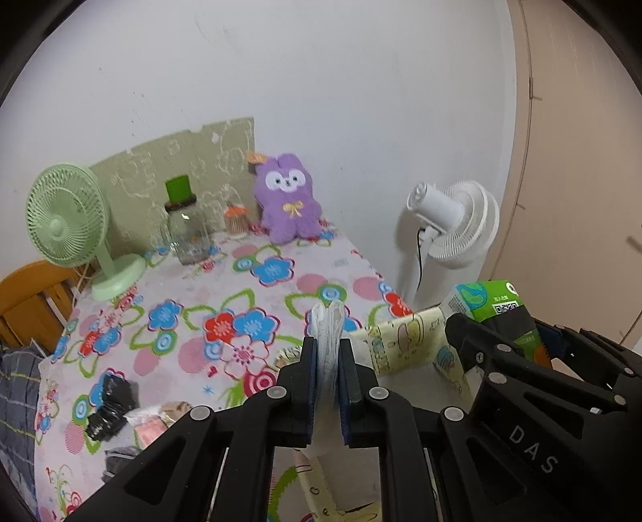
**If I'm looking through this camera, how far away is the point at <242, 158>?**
52.4 centimetres

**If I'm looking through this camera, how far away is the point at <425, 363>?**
26.9 centimetres

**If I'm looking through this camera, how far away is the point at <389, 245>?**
85.1 centimetres

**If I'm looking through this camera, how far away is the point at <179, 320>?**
35.1 centimetres

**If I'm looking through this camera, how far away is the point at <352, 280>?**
42.5 centimetres

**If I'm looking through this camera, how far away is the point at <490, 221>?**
53.7 centimetres

